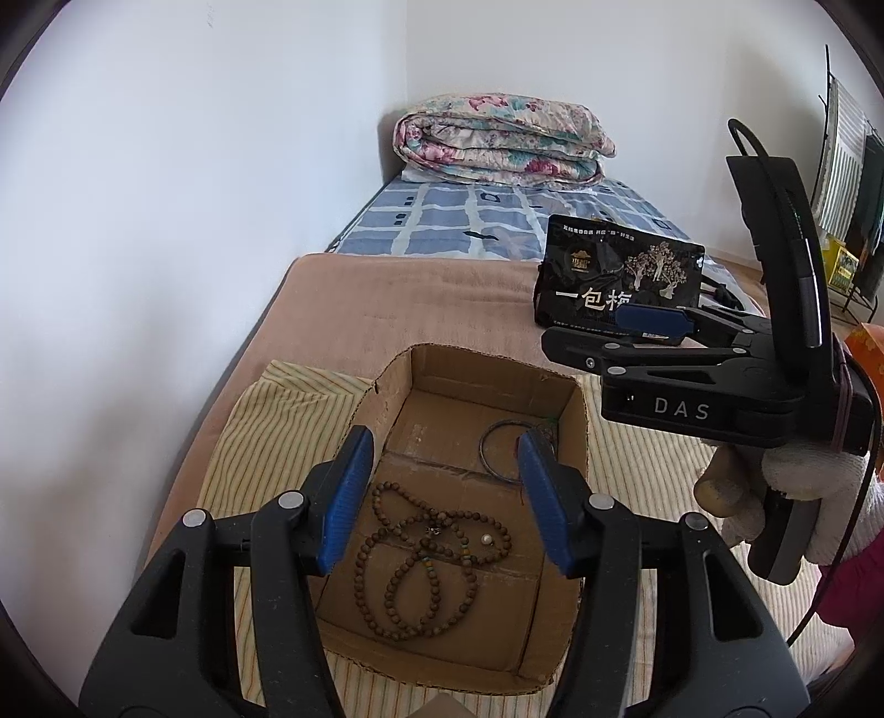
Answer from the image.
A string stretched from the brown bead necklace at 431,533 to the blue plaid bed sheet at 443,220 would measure 27.4 in.
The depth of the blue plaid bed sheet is 30.3 in.
